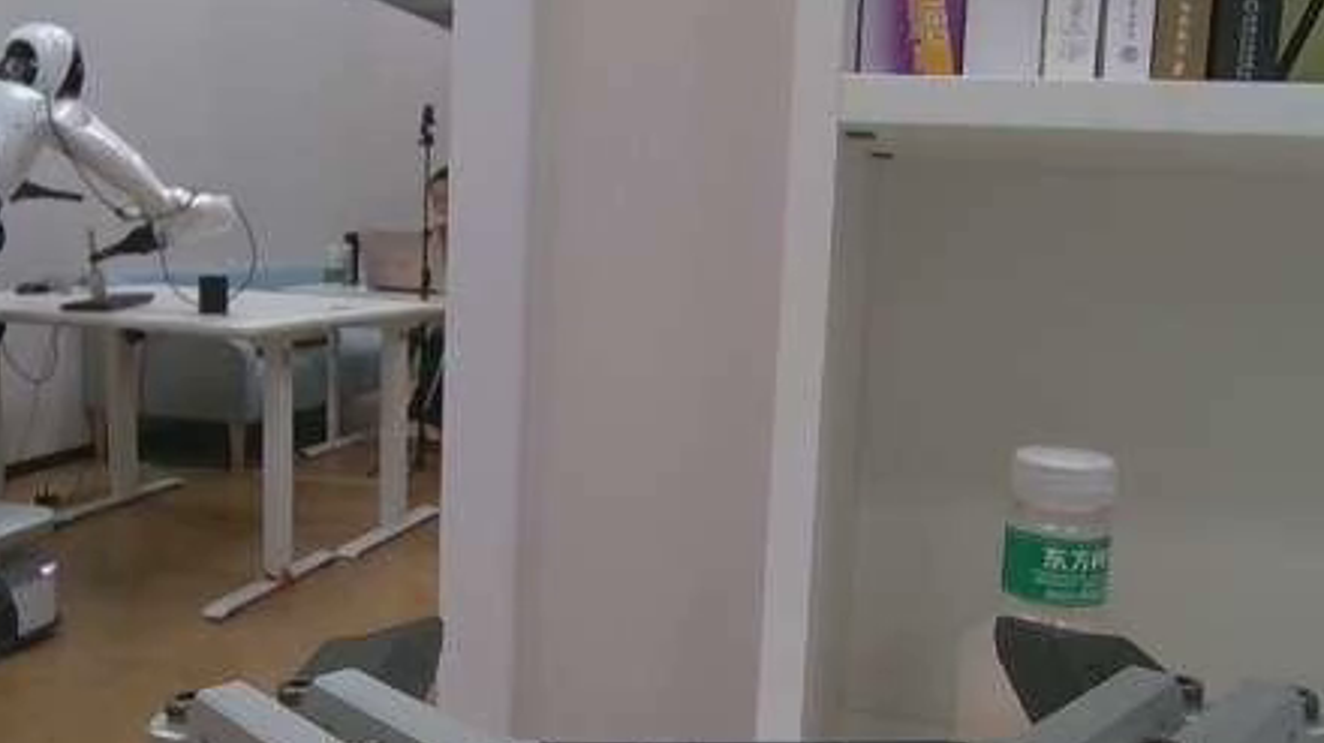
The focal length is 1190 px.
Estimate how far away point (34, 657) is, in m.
2.663
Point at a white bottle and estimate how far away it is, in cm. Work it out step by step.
Pixel: (1054, 570)
Endpoints: (999, 585), (1109, 616)
Apparent size = sqrt((1109 - 999)^2 + (616 - 585)^2) = 114 px
True size: about 4.4 cm
Depth = focal length * true size / apparent size = 1190 * 4.4 / 114 = 45.9 cm
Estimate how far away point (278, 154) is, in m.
5.557
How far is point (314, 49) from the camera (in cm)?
579.0
